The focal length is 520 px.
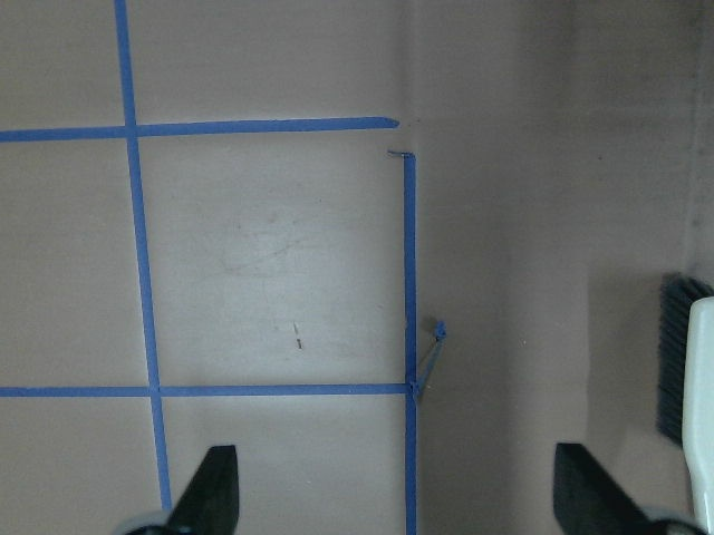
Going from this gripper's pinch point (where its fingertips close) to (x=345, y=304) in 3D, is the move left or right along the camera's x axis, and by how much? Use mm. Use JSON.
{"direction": "left", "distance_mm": 26}

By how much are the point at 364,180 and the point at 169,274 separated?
0.196 metres

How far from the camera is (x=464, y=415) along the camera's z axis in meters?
0.481

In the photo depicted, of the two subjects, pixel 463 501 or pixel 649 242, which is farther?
pixel 463 501

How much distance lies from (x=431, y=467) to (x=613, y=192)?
298 millimetres

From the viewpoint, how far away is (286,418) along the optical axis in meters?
0.488

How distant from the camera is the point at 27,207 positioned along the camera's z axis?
46.3 centimetres

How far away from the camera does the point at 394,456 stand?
0.490 metres

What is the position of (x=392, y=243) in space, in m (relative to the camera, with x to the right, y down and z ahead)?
(0.029, -0.023, 0.457)

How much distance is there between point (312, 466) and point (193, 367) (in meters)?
0.147

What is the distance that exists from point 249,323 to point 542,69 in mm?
335

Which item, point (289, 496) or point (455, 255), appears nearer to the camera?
point (455, 255)

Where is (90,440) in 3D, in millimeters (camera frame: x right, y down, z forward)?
(-260, 165, 499)

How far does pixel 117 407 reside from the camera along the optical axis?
19.37 inches

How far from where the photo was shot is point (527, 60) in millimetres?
428

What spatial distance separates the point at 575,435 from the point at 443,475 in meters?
0.128

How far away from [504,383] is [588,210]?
0.562 ft

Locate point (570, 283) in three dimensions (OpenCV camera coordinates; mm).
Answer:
(186, 12, 457)

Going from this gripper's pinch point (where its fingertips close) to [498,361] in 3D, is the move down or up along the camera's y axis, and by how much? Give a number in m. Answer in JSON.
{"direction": "down", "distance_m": 0.026}

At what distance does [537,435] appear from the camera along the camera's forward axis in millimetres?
481

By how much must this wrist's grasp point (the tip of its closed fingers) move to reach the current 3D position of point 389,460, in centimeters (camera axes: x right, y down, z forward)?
(1.6, 12.4, 33.0)

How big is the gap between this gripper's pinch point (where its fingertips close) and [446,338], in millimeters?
316

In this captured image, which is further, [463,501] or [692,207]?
[463,501]

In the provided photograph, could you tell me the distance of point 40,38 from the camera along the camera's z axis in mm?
439

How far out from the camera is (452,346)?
0.470m
